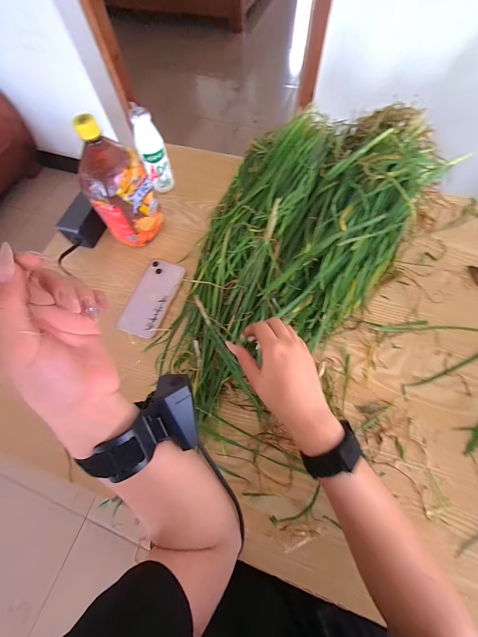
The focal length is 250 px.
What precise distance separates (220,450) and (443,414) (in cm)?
32.0

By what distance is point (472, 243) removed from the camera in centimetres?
47.0

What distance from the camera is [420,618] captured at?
20.5 centimetres

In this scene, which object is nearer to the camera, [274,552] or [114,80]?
[274,552]

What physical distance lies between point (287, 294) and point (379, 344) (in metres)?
0.169

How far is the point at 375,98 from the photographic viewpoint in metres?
0.821

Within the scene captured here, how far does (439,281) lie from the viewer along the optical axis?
437mm

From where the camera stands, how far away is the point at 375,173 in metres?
0.402

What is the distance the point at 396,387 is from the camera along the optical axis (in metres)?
0.371

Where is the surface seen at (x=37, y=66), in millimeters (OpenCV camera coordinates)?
(-1017, -1274, 1254)

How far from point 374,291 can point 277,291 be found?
6.98 inches

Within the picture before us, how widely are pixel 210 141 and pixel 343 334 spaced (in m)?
2.207

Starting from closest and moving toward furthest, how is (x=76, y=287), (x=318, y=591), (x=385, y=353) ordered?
(x=76, y=287) < (x=318, y=591) < (x=385, y=353)

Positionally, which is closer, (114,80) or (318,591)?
(318,591)

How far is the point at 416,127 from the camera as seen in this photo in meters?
0.447

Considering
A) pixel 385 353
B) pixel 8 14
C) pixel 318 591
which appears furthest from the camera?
pixel 8 14

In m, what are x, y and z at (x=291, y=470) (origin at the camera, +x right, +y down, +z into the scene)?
(0.071, 0.206, 0.335)

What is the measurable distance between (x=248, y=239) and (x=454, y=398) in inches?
15.28

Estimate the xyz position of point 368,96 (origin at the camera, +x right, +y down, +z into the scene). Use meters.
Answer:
(0.428, -0.734, 0.820)

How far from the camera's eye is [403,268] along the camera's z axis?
447mm

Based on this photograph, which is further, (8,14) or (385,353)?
(8,14)

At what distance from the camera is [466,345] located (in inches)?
15.27

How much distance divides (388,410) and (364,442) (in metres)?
0.059
